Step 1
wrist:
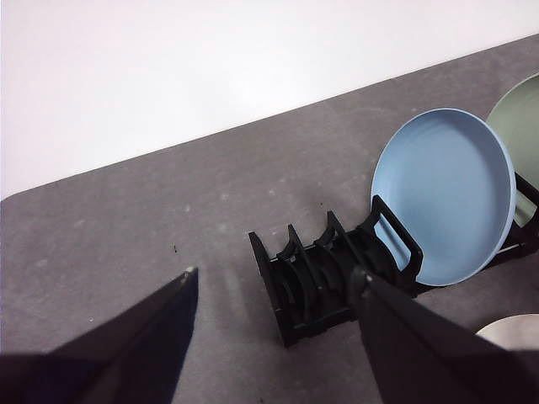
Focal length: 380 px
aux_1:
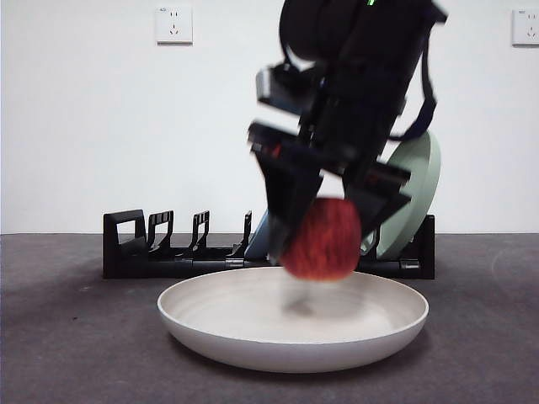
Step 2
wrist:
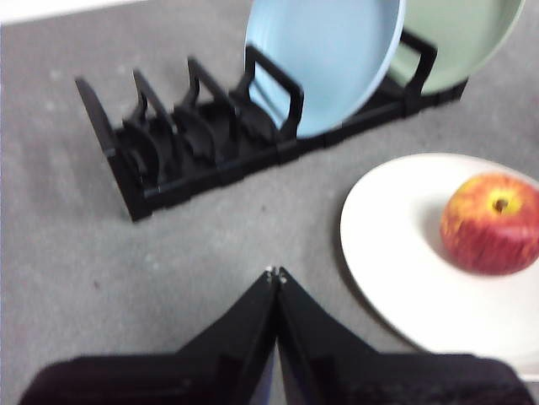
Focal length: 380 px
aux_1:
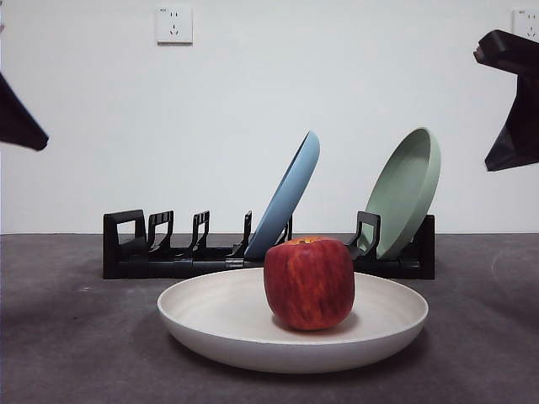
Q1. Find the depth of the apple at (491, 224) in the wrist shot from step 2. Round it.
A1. 26 centimeters.

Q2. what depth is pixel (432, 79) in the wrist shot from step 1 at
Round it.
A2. Roughly 83 centimeters.

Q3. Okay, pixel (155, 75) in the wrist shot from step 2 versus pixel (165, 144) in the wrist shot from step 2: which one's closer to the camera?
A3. Pretty sure it's pixel (165, 144) in the wrist shot from step 2.

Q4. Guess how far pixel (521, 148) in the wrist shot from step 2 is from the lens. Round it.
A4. 41 centimeters from the camera.

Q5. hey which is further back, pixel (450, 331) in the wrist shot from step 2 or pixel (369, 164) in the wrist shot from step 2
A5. Pixel (369, 164) in the wrist shot from step 2, I'd say.

